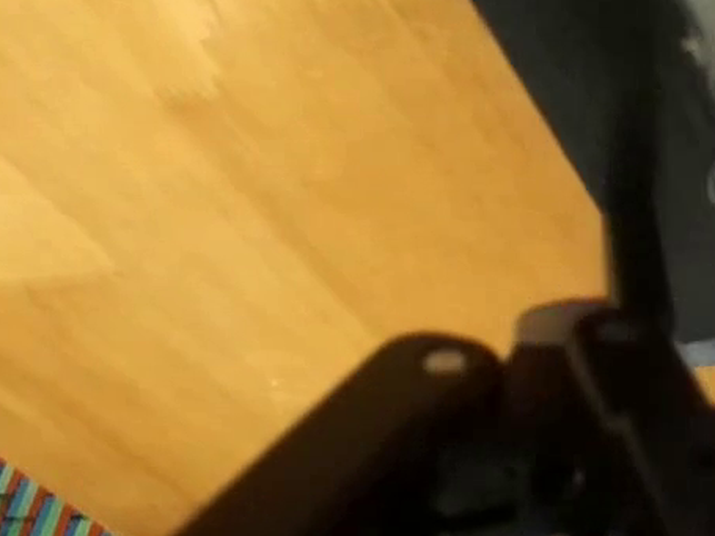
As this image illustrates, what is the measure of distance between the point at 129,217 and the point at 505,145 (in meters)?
0.113

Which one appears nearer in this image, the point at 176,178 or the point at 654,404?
the point at 654,404

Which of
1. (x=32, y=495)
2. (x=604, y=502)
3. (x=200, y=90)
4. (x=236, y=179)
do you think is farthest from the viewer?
(x=32, y=495)

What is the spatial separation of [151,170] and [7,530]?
2.863 feet

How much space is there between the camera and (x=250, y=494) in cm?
10.4

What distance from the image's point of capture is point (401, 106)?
9.99 inches

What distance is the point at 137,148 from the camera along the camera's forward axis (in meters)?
0.293

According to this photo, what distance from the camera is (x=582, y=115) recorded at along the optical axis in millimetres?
152

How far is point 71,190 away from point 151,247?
0.089 ft

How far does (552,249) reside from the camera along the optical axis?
0.932ft

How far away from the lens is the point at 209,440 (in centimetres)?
43.6

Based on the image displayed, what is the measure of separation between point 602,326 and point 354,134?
149 millimetres

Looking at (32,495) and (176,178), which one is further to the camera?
(32,495)

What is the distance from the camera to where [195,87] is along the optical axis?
0.267 metres

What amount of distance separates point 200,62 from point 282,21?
0.088ft

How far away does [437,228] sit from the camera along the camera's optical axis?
0.951 feet

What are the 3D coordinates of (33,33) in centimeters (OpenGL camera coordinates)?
(-7.0, 5.2, -26.6)

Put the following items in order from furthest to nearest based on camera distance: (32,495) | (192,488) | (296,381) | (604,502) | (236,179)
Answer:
(32,495) → (192,488) → (296,381) → (236,179) → (604,502)

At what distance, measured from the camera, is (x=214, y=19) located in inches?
9.69

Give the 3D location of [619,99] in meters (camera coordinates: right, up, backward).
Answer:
(0.034, 0.022, -0.148)

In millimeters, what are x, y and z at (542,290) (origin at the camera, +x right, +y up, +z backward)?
(49, -6, -301)

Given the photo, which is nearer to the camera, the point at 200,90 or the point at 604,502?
the point at 604,502

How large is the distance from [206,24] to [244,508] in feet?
0.536
